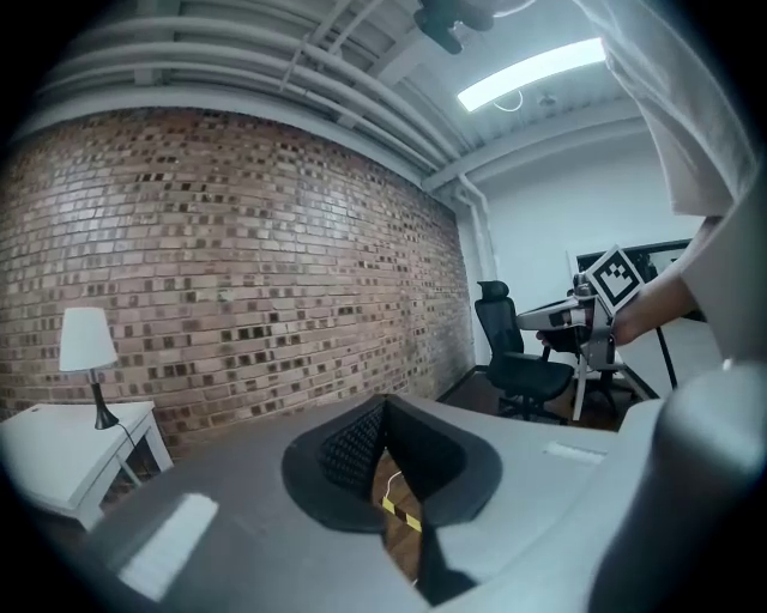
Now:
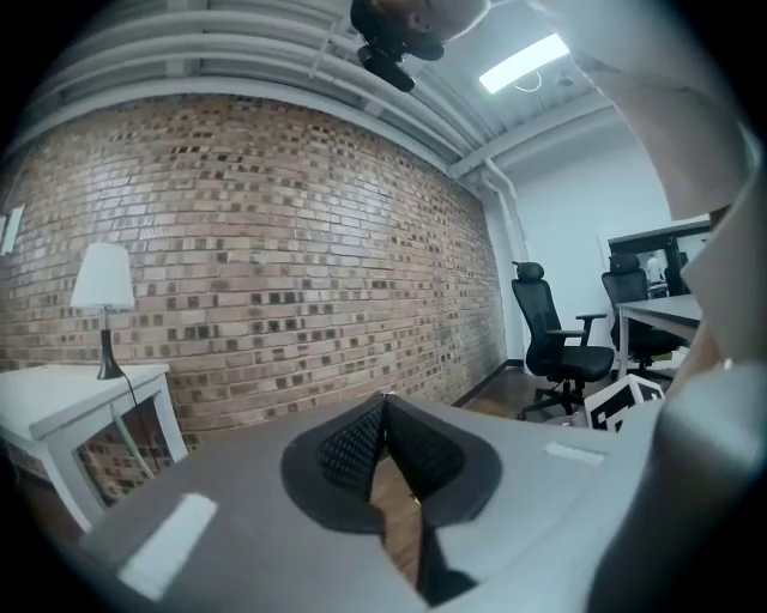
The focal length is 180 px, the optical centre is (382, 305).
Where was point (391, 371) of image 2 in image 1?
[358, 391]
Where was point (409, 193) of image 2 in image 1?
[379, 212]
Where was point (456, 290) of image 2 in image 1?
[423, 306]
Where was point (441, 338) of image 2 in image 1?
[408, 354]
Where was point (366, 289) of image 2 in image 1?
[332, 316]
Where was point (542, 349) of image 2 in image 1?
[502, 365]
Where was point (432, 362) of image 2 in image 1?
[398, 377]
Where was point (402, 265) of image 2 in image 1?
[368, 288]
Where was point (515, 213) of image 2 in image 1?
[486, 228]
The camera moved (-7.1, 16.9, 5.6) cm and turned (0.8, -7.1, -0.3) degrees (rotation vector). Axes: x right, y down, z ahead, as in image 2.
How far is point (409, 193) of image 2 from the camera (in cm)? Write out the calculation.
Same point in image 1: (379, 212)
Lens distortion: too large to triangulate
Depth by eye ~ 130.4 cm
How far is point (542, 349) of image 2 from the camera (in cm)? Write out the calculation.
Same point in image 1: (502, 365)
Lens distortion: too large to triangulate
Depth by eye ~ 92.9 cm
